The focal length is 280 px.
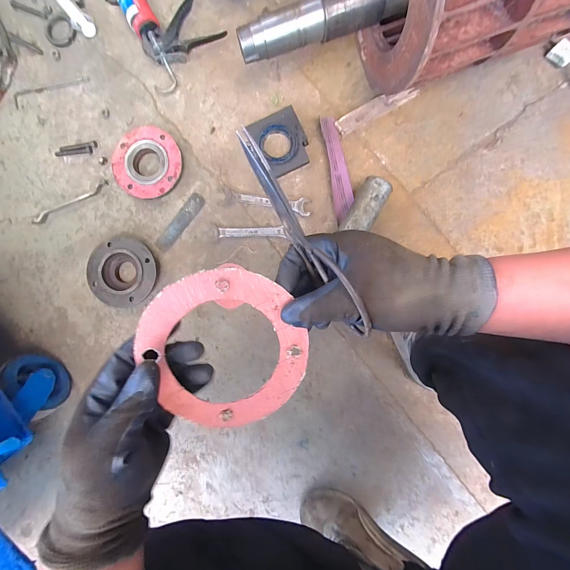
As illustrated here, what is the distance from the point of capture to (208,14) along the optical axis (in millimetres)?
602

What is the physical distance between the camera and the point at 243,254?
62.1cm

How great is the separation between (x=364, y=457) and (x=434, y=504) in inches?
6.93

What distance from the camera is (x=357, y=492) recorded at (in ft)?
2.052

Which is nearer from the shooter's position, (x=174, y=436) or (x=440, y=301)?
(x=440, y=301)

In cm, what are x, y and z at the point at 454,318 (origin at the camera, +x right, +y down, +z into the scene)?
(12.6, 2.5, 21.6)

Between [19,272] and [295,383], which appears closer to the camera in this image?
[295,383]

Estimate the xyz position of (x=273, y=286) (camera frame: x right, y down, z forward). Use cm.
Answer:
(-1.1, 0.1, 24.2)

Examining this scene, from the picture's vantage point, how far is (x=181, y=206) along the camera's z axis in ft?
2.026

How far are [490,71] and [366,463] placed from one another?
0.889 m

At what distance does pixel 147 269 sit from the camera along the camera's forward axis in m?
0.586

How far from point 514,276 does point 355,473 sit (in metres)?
0.591

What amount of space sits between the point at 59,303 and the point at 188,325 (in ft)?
1.005

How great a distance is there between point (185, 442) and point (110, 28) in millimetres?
977

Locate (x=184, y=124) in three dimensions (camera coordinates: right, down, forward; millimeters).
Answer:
(-235, -372, 614)

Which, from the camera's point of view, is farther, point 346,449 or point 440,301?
point 346,449

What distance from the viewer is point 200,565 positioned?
1.107ft

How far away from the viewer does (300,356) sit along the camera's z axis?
0.864ft

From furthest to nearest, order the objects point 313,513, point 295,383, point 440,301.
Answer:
1. point 313,513
2. point 295,383
3. point 440,301

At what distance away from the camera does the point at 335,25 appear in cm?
45.1

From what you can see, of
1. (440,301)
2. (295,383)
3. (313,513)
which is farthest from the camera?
(313,513)

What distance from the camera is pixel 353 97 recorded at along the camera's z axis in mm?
611

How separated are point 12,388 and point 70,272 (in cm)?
25.5
